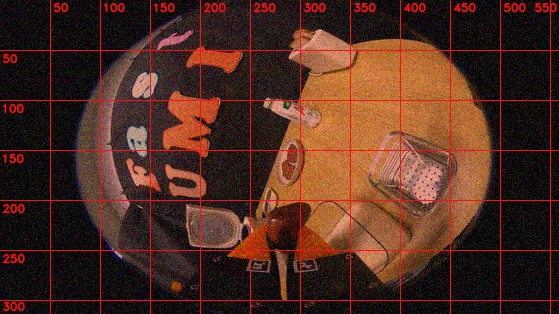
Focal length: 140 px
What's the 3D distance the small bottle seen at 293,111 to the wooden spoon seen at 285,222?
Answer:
approximately 0.380 meters
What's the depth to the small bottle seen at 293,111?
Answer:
approximately 0.399 meters
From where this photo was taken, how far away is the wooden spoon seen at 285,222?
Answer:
approximately 0.086 meters
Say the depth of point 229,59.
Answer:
approximately 0.486 meters
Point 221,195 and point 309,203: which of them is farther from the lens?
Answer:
point 221,195
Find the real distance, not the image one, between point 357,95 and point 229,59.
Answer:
approximately 0.618 meters
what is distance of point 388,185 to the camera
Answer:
approximately 0.185 meters
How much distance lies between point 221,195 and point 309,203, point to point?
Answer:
approximately 0.699 meters
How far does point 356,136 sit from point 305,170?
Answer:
approximately 0.232 meters
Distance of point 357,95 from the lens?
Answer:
approximately 0.286 meters
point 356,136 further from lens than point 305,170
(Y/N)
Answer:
N
